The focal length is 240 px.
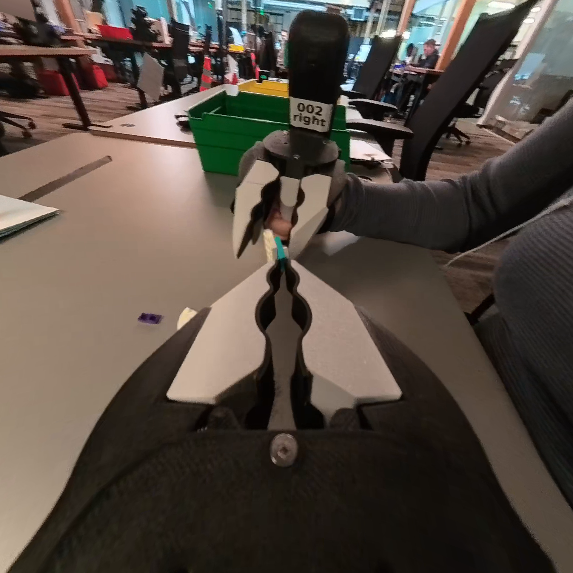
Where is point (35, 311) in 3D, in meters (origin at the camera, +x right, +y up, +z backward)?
(-0.229, -0.022, -0.219)

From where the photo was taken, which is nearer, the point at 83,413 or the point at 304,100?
the point at 83,413

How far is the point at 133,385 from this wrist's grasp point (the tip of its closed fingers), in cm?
10.5

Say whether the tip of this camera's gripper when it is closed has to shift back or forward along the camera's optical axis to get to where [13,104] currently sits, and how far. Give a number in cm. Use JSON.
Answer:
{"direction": "forward", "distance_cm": 311.9}

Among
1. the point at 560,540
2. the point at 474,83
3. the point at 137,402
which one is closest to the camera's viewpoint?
the point at 137,402

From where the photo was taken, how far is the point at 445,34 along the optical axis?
177.13 inches

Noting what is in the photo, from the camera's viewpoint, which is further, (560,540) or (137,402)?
(560,540)

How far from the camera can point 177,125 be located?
2.246ft

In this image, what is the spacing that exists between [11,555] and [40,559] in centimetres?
15.2

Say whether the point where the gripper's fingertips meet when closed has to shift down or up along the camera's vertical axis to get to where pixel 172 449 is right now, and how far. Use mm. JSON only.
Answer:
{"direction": "down", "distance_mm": 49}

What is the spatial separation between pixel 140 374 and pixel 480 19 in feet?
4.945

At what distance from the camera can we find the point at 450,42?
422.1 centimetres

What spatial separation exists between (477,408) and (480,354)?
5.9 centimetres

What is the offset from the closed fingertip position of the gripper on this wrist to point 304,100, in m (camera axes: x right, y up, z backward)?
(0.016, 0.150, -0.061)

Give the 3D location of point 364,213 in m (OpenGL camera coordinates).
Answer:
(0.104, 0.098, -0.322)

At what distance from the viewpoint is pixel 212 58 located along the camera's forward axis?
4.209 m

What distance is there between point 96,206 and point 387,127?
2.745ft

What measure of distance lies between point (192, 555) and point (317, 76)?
264 millimetres

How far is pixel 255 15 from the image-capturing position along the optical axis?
432.2 centimetres

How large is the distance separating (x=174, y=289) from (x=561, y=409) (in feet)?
1.084

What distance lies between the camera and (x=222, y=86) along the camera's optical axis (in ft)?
4.510

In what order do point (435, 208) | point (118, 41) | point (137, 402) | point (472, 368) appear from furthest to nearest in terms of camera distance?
point (118, 41)
point (435, 208)
point (472, 368)
point (137, 402)

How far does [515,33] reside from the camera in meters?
0.663

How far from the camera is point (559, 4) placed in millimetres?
3691

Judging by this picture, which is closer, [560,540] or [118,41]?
[560,540]

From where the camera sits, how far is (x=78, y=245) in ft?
0.948

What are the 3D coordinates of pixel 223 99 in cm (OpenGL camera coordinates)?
(-14.1, 41.9, -53.8)
